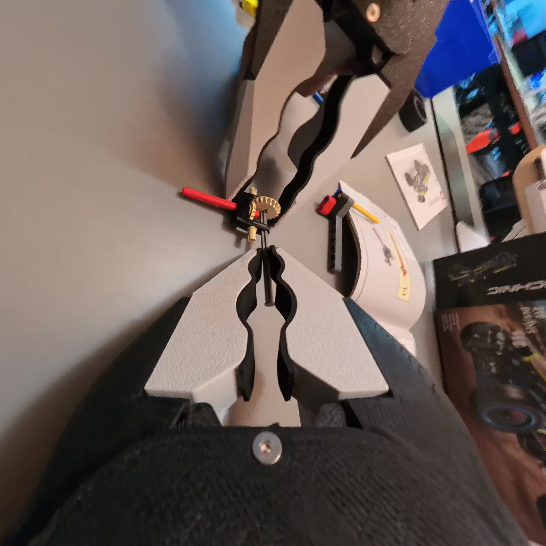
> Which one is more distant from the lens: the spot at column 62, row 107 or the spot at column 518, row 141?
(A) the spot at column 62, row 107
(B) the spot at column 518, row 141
B
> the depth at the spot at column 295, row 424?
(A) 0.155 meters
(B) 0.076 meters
A
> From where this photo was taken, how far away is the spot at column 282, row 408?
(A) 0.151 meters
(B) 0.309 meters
A
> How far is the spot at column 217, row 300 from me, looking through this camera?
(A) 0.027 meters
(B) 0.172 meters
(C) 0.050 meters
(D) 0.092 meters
D
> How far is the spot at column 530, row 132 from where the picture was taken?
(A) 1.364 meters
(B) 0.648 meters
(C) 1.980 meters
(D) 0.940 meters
A
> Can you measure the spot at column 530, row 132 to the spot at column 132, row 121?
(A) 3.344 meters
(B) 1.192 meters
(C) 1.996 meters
C
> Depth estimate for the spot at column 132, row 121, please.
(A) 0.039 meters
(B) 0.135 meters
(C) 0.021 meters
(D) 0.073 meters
B
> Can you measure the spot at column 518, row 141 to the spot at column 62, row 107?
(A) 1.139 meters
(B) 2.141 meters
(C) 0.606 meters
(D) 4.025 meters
B
